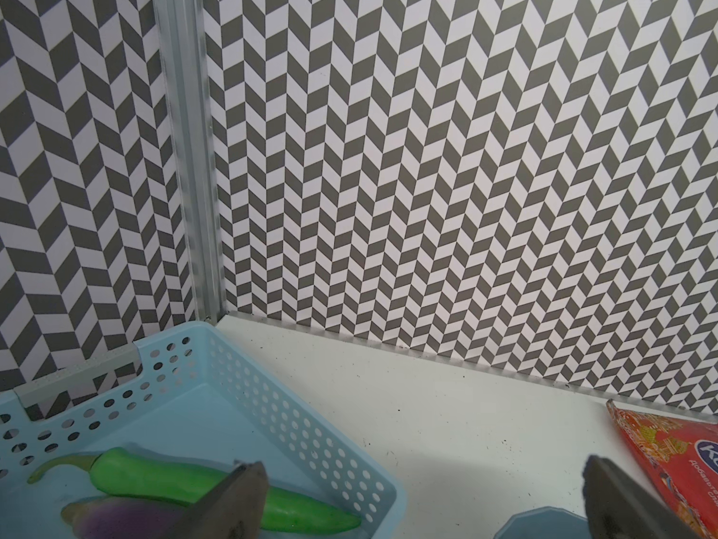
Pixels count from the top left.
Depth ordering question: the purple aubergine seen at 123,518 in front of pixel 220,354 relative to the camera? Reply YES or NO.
YES
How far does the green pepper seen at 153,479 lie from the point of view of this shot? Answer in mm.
298 mm, roughly.
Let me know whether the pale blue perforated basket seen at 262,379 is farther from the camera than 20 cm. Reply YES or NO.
YES
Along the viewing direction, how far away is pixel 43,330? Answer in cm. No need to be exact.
The depth is 33 cm.
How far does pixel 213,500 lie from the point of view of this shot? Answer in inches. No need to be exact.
Around 3 in.
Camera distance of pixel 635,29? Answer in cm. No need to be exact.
Maybe 31 cm.
